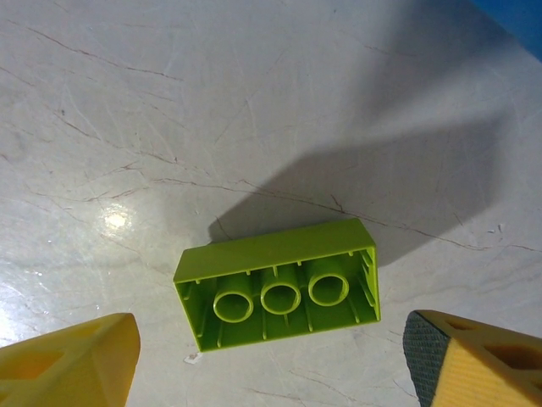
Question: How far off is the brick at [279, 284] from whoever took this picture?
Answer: Approx. 10.7 cm

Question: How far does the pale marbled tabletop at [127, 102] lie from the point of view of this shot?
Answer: Approx. 10.3 cm

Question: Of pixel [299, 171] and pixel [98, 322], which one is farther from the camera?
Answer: Pixel [299, 171]

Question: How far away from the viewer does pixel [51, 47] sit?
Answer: Approx. 9.6 cm

